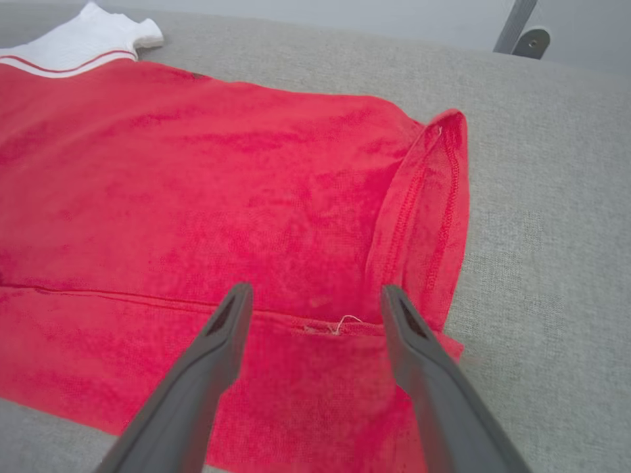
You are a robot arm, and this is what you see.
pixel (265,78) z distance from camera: 10.9 inches
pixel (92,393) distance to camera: 6.6 inches
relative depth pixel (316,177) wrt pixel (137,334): 1.7 inches
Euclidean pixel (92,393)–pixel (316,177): 7.2 inches
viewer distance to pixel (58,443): 6.4 inches
